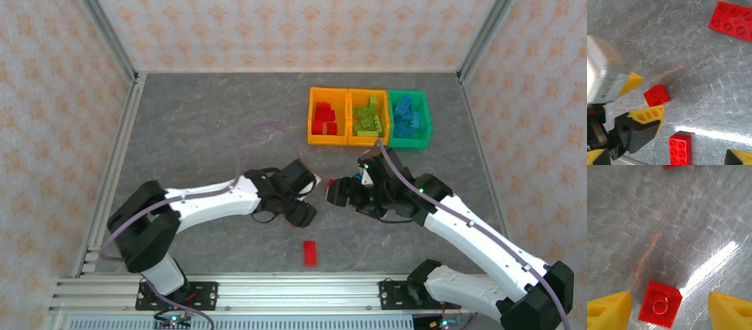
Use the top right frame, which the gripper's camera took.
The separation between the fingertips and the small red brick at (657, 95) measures 16.9 centimetres.
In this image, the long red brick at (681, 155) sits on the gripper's right.
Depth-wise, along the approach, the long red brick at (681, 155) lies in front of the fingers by 11.6 centimetres.
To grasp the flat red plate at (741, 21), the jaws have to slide right.
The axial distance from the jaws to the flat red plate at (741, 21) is 12.9 centimetres.
